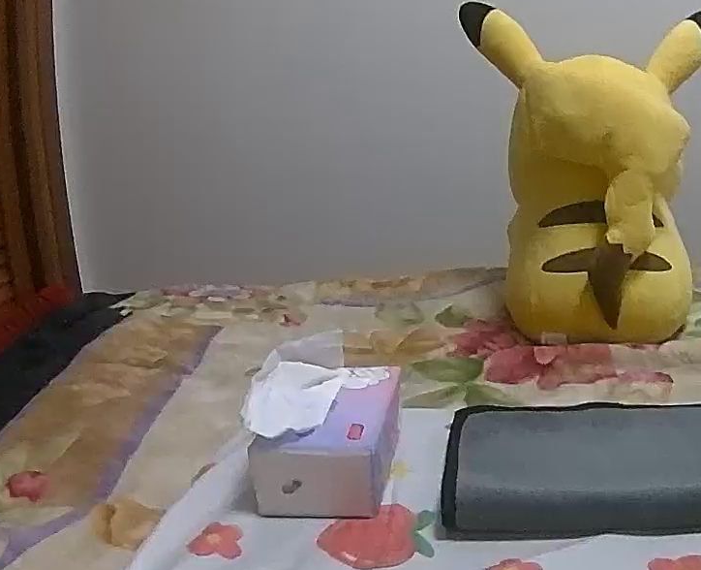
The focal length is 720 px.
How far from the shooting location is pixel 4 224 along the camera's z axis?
0.917 meters

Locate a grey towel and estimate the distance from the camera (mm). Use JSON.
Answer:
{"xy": [637, 467], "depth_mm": 480}

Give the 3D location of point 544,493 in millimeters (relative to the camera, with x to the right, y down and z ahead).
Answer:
(124, 135, 440)

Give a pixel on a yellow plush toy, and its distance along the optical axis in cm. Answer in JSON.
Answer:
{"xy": [598, 201], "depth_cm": 80.0}

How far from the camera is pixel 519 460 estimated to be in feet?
1.668

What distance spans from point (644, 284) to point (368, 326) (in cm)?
37.6

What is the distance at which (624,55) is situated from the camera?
1.663m

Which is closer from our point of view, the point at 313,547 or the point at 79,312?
the point at 313,547

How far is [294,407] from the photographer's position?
0.517m

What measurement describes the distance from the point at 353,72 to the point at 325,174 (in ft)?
0.896

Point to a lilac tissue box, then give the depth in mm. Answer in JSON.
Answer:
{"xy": [327, 458], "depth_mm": 477}

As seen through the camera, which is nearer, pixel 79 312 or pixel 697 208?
pixel 79 312

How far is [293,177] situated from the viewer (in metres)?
1.874

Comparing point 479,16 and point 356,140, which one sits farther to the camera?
point 356,140

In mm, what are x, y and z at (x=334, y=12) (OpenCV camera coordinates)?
(-69, -694, 1752)

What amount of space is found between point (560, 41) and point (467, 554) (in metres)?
1.547

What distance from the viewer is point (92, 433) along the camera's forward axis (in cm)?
66.3

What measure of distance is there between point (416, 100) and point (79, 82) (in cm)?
95.0

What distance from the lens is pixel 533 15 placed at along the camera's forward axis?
1.680m

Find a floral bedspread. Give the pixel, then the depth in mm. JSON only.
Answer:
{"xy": [72, 442], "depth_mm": 648}

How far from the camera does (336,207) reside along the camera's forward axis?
1875 mm
